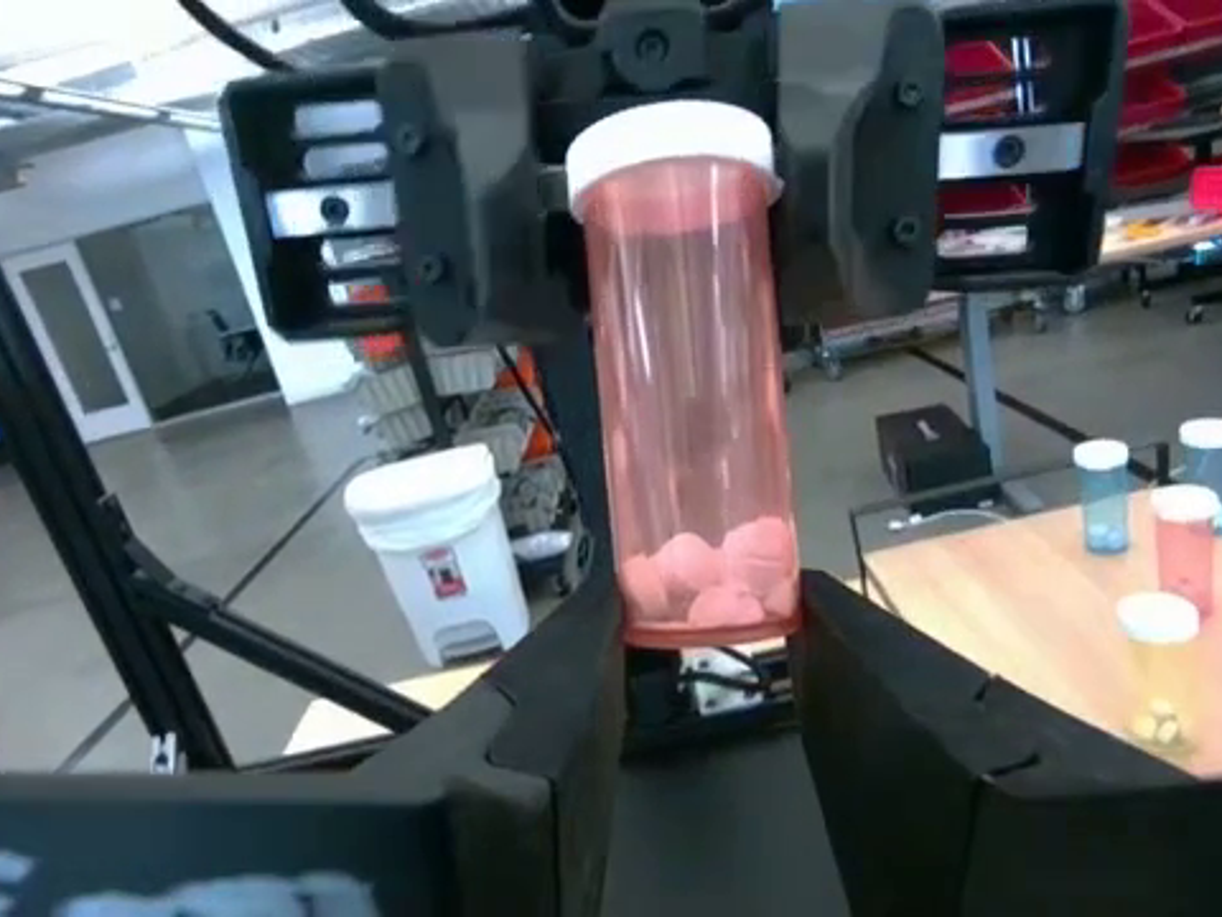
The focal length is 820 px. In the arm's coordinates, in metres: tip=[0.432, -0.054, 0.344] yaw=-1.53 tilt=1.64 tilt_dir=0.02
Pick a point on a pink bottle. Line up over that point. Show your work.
Pink bottle: pixel (686, 383)
Going straight down, the gripper lands at: (702, 602)
Gap right in the image ≈ 0.004 m
Gap up in the image ≈ 0.003 m
Image right, in the arm's axes = (cos(yaw), sin(yaw)) = (cos(-1.53), sin(-1.53)) = (0.041, -0.999)
Image up, in the arm's axes = (-sin(yaw), cos(yaw)) = (0.999, 0.041)
Move = gap right * image right + gap up * image up = 0.004 * (0.041, -0.999) + 0.003 * (0.999, 0.041) = (0.003, -0.004) m
Goal = tip + move = (0.432, -0.054) + (0.003, -0.004) = (0.435, -0.058) m
Distance to move = sqrt(0.003^2 + (-0.004)^2) = 0.005 m
Lined up to begin with (within 0.02 m)? 0.005 < 0.02, so yes
